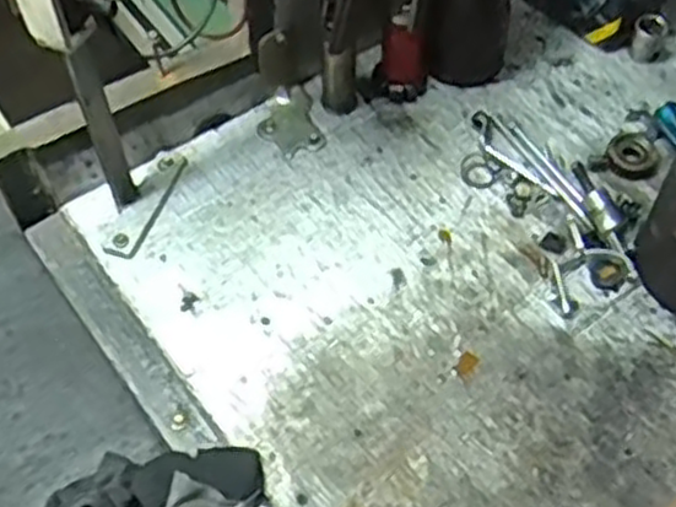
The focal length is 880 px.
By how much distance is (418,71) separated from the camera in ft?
2.65

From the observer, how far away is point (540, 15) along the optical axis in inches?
34.52

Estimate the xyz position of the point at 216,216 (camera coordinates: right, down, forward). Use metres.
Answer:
(-0.100, -0.031, 0.745)

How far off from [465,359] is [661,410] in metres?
0.15

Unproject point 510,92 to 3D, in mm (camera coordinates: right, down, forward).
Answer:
(164, -152, 821)

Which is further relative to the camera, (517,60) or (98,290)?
(517,60)

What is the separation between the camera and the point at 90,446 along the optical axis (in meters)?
0.68

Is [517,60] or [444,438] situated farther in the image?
[517,60]

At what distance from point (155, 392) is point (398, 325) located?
18.7 cm

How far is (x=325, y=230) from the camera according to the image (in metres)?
0.74

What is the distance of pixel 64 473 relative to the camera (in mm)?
662

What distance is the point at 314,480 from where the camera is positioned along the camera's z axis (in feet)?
2.04

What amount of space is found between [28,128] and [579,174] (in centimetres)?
45.4

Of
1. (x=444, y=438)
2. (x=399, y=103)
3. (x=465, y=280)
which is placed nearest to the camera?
(x=444, y=438)

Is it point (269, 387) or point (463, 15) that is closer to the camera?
point (269, 387)

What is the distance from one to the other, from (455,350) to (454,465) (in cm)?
9.2

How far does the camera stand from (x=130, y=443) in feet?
2.21

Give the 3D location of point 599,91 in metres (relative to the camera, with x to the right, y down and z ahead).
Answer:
(0.250, -0.155, 0.822)

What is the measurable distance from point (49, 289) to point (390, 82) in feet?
1.12

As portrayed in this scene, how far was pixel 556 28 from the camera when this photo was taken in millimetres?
861

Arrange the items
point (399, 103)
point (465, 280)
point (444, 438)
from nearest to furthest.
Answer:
point (444, 438)
point (465, 280)
point (399, 103)

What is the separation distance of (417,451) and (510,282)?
0.16 metres

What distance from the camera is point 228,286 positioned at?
0.71 metres
